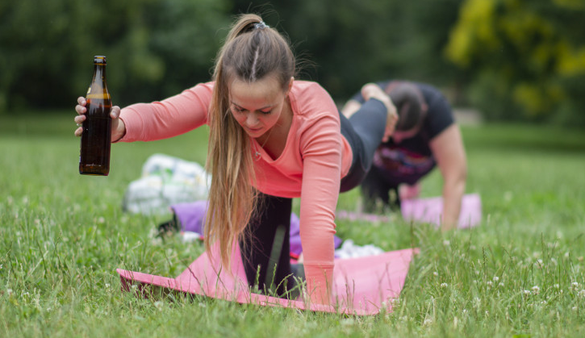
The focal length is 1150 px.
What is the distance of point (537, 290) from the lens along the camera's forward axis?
18.1 feet

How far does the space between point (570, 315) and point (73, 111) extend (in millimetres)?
57894

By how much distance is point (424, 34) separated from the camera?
58722 millimetres

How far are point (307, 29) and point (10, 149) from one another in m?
49.4

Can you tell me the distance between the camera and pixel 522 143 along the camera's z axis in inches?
1897

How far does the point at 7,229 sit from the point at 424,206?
24.4ft

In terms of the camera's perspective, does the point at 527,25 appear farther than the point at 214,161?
Yes

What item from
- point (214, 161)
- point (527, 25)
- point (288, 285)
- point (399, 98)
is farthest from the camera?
point (527, 25)

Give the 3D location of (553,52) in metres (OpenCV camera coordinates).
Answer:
(9.22, -4.13, 40.50)

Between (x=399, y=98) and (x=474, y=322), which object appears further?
(x=399, y=98)

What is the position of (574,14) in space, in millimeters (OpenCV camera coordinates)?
(9416, -5180, 38405)

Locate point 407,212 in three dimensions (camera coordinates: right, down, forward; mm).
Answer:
(1263, 480, 12670)

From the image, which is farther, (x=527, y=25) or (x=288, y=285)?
(x=527, y=25)

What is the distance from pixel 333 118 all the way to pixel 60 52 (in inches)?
1350

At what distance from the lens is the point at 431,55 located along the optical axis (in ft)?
205

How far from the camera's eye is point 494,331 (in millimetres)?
4652

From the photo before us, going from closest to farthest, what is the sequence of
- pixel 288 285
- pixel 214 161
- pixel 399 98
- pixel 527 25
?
pixel 214 161 < pixel 288 285 < pixel 399 98 < pixel 527 25

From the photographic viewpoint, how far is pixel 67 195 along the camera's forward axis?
381 inches

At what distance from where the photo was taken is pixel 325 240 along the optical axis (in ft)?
18.4

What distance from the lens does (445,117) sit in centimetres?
1064

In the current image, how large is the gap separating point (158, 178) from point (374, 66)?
67.8 meters

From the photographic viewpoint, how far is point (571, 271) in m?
6.17

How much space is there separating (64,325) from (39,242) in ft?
5.97
